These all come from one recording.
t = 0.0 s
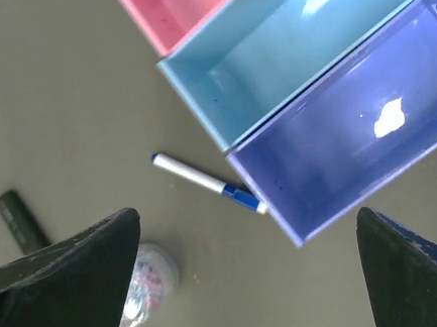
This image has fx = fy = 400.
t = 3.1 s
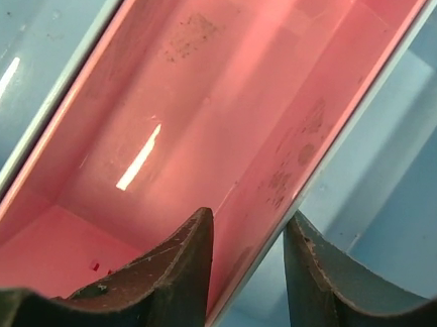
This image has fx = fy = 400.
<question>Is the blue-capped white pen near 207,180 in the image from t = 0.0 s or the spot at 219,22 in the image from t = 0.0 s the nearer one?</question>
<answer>the spot at 219,22 in the image from t = 0.0 s</answer>
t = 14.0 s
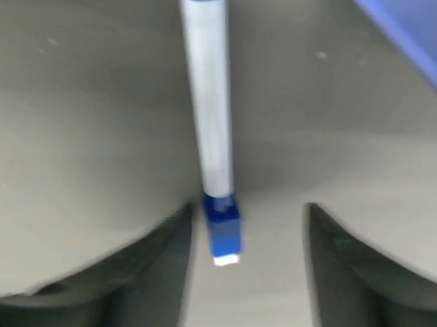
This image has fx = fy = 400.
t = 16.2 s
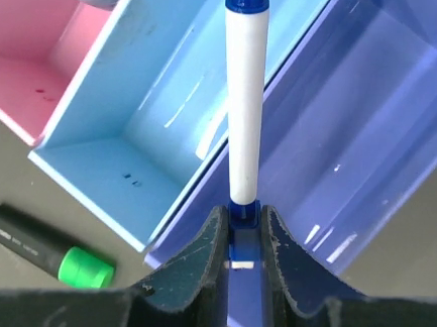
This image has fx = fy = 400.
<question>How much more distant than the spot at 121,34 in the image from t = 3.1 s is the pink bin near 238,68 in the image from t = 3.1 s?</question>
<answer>0.062 m</answer>
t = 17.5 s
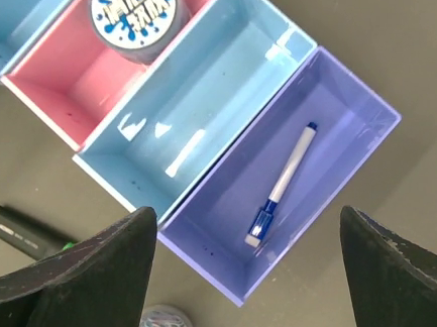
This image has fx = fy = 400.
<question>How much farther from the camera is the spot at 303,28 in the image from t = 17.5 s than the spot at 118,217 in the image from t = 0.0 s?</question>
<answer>0.209 m</answer>
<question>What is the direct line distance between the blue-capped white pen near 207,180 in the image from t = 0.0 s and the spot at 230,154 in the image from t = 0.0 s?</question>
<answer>0.088 m</answer>
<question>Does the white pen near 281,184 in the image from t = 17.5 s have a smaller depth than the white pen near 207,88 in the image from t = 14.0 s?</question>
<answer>no</answer>
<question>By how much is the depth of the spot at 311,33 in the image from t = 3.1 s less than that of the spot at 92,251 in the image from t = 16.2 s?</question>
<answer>0.104 m</answer>
